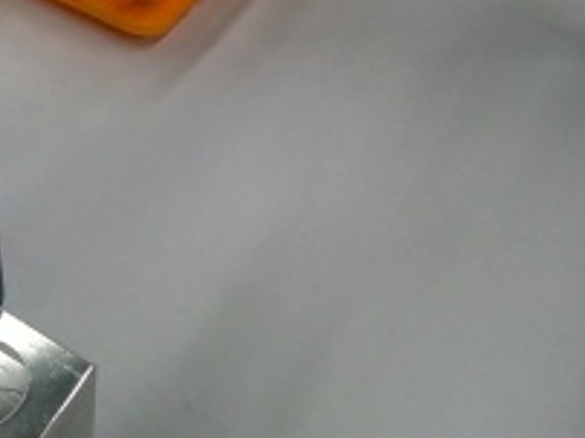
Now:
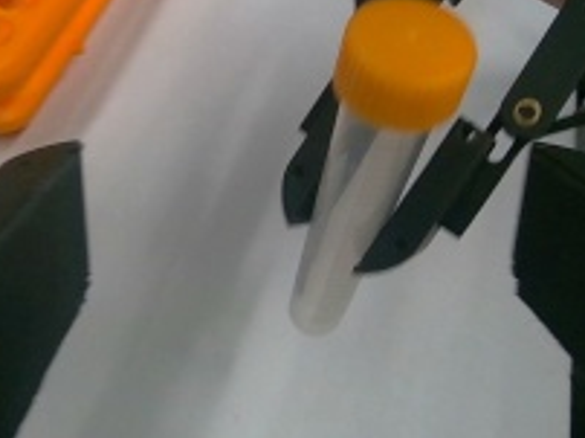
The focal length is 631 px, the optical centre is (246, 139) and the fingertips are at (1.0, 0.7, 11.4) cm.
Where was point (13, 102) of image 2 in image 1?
[157, 11]
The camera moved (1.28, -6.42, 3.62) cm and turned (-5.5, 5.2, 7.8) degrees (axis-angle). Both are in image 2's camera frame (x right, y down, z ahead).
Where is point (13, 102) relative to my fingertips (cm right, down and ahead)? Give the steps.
Match in image 1: (157, 11)
Lens distortion: small
With the camera's turn undone = (157, 11) rotated by (5.5, -5.2, -7.8) degrees = (73, -38)
Parallax in y = -38 - 102 = -140 px
Pixels from centre = -38 - 139 = -177 px
Depth = (focal length * move down - pixels from centre * move ahead) / parallax = (631 * (-6.42) - (-177) * 3.62) / (-140) = (-4051.02 - (-640.74)) / (-140) = -3410.28 / (-140) = 24.4 cm
Right of the camera = (x - centre x) * depth / focal length = (13 - 246) * 24.4 / 631 = -9.0 cm
Down from the camera = (y - centre y) * depth / focal length = (102 - 139) * 24.4 / 631 = -1.4 cm
From the fingertips = (right, down, depth) - fingertips = (-9.0, -1.4, 24.4) - (1.0, 0.7, 11.4) = (-10.0, -2.1, 13.0) cm
Between the fingers? no
